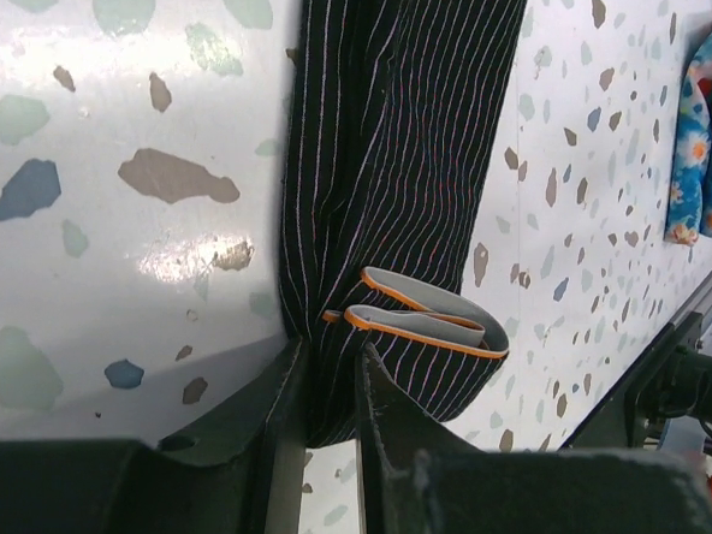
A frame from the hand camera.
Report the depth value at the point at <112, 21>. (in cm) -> 10 cm.
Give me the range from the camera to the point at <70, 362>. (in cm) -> 11 cm.
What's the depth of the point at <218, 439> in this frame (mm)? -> 73 mm.
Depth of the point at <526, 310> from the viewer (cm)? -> 26 cm.
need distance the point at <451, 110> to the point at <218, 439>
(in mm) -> 146 mm.
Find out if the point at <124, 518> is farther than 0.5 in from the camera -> Yes.
